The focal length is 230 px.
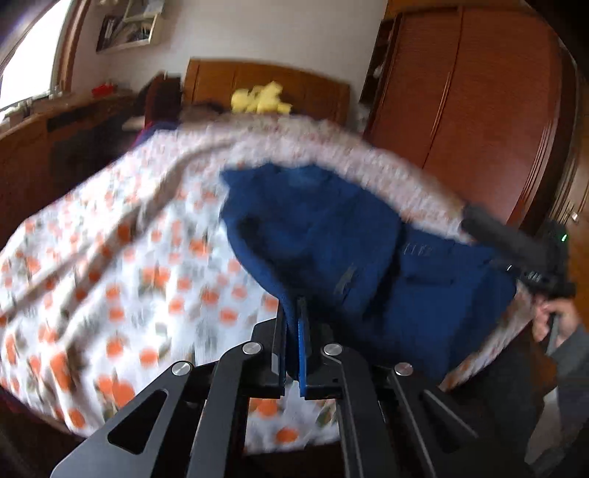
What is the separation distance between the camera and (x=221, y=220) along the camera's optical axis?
38.8 centimetres

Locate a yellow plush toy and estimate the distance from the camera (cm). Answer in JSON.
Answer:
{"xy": [260, 99], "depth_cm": 148.6}

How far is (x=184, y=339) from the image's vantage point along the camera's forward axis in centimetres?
18.7

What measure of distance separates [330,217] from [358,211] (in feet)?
0.29

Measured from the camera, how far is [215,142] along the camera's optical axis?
755mm

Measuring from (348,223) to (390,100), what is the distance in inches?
64.49

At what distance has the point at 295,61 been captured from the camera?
154.3cm

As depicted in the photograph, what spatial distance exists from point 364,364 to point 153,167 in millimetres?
711

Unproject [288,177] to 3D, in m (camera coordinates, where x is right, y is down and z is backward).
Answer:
(-0.013, -0.186, -0.581)

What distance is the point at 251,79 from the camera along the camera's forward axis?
4.952 feet

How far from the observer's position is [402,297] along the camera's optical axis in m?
0.29

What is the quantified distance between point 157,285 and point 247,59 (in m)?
2.08

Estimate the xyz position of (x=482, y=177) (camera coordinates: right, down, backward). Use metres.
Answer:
(0.931, -0.346, -0.781)

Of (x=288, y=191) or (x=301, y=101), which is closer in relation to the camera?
(x=288, y=191)

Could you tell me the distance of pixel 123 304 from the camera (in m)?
0.20

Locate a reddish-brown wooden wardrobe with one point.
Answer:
(471, 96)

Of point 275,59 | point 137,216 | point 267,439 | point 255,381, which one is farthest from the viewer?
point 275,59

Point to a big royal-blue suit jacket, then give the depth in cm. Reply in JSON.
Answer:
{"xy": [331, 235], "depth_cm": 37.1}

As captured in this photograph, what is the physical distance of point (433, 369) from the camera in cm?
20.9

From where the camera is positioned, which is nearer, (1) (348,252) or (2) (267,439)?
(2) (267,439)
